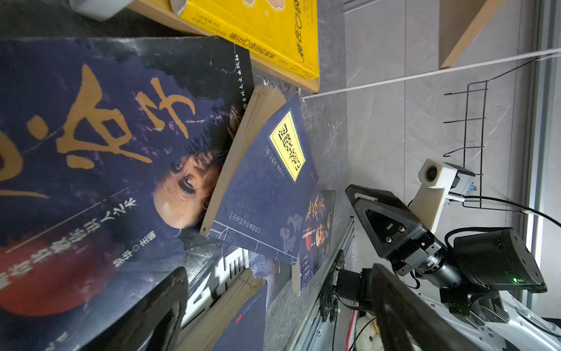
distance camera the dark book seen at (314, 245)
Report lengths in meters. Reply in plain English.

The dark book seen at (314, 245) sits about 0.369 m away.

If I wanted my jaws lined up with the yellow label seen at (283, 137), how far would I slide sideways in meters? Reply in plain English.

Probably 0.003 m right.

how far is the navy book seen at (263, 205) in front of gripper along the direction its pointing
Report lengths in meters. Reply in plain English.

Looks like 0.092 m.

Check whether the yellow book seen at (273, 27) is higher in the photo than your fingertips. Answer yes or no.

Yes.

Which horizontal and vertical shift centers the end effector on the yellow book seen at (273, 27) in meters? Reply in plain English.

0.006 m left and 0.115 m up.

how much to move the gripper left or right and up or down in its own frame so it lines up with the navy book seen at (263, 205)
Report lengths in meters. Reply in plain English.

The alignment correction needed for the navy book seen at (263, 205) in the gripper's own frame is 0.016 m left and 0.028 m down.

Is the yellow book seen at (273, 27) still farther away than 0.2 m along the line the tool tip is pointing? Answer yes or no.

No.

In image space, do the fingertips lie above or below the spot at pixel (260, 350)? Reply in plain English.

In the frame, the fingertips are above the spot at pixel (260, 350).

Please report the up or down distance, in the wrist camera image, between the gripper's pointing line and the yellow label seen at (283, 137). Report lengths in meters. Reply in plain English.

Should be 0.026 m up.

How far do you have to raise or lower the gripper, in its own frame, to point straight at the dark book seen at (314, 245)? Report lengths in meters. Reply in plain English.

The gripper's vertical error to the dark book seen at (314, 245), expressed in its own frame, is 0.200 m down.

